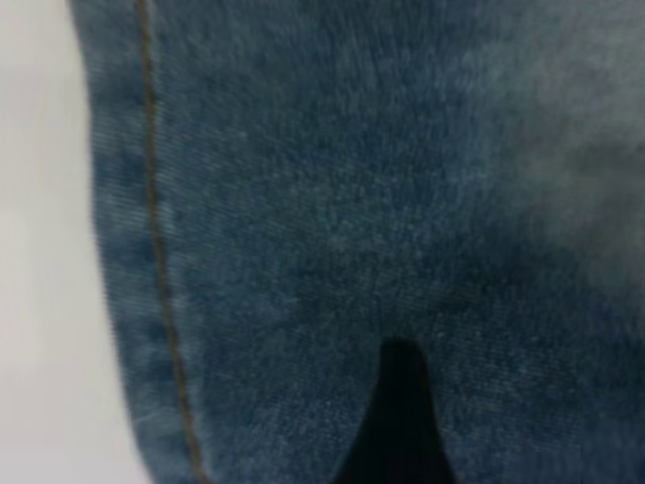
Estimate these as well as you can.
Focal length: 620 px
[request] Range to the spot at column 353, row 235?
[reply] roughly 14.0cm
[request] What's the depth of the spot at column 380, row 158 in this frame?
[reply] roughly 13.6cm
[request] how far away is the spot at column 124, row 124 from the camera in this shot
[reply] roughly 14.6cm
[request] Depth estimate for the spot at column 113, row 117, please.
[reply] roughly 14.5cm
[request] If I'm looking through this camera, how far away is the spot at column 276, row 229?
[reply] roughly 14.5cm
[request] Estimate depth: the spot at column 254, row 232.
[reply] roughly 14.7cm
